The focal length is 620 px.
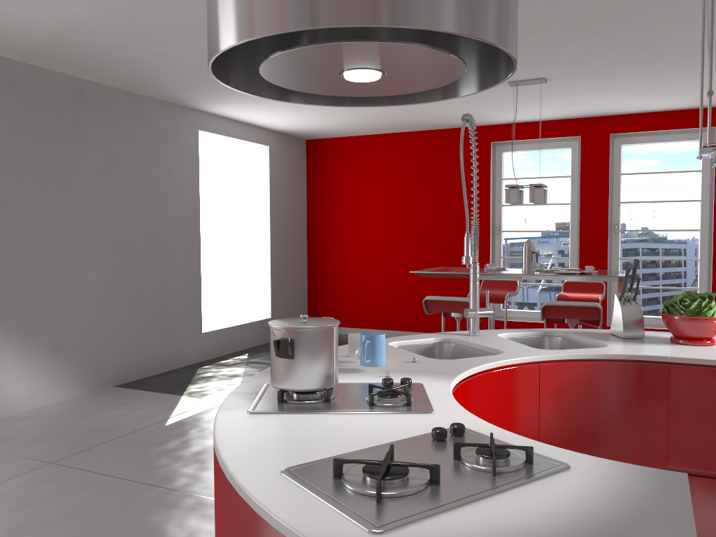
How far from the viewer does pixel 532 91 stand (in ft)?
18.3

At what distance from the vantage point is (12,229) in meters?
4.53

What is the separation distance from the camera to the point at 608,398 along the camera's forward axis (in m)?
2.25

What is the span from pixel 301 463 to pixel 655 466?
162cm

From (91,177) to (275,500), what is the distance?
15.7 feet

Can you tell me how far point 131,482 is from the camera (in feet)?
10.8

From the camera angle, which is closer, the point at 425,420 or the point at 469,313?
the point at 425,420

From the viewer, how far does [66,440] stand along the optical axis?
3.99m

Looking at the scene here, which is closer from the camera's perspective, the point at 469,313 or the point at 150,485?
the point at 469,313

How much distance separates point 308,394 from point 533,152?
624cm

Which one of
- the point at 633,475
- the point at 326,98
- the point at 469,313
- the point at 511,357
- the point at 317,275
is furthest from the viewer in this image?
the point at 317,275

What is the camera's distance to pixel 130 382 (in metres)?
5.58

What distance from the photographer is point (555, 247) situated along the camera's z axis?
7.16 m

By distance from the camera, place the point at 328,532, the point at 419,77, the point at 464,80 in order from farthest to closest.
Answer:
the point at 464,80 > the point at 419,77 > the point at 328,532

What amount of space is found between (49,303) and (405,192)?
14.4 ft

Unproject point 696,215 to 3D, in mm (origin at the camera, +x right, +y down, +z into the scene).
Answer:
(3563, -556, 6536)

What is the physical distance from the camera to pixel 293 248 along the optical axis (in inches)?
319

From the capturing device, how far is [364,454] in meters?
1.20

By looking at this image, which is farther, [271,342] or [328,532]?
[271,342]

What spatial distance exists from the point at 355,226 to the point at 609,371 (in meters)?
6.00

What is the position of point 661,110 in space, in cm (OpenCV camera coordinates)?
(316, -165, 645)

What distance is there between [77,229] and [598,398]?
4289 millimetres

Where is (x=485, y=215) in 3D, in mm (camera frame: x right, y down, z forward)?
(1515, -635, 7362)
